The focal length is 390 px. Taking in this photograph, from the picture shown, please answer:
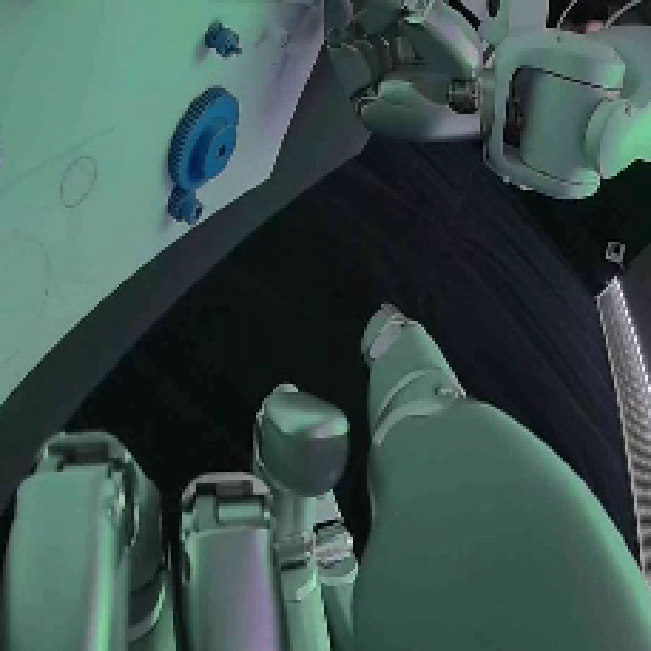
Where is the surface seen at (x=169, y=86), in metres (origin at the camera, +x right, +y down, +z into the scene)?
(-0.093, -0.115, 0.213)

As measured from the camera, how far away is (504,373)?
1.326 meters

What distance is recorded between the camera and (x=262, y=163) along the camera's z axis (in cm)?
42.1

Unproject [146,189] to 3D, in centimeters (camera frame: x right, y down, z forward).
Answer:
(-12.0, -7.7, 25.0)

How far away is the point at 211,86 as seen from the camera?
25.2cm

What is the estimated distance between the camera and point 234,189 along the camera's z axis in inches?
15.32

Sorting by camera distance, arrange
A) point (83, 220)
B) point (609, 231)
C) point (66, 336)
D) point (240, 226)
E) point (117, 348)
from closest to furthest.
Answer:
point (83, 220) → point (66, 336) → point (117, 348) → point (240, 226) → point (609, 231)

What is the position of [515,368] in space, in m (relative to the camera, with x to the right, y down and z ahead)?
(0.744, 0.111, 1.393)

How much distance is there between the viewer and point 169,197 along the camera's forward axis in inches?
11.08

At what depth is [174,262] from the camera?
1.204 feet

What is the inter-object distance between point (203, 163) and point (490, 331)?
1.346 m

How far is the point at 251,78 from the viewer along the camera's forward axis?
0.953ft

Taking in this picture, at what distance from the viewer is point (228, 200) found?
391mm

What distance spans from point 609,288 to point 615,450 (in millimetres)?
1641

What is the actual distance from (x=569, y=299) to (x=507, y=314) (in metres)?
1.138

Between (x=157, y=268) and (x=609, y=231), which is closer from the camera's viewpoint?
(x=157, y=268)

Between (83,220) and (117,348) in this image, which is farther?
(117,348)

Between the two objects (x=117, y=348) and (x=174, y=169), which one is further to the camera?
(x=117, y=348)

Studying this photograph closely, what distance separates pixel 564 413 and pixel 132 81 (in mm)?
1797

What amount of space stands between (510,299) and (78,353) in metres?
1.730

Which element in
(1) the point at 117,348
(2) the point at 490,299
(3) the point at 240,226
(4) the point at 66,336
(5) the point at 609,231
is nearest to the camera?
(4) the point at 66,336

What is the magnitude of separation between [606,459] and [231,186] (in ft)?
6.743

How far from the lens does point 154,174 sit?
25.0 cm
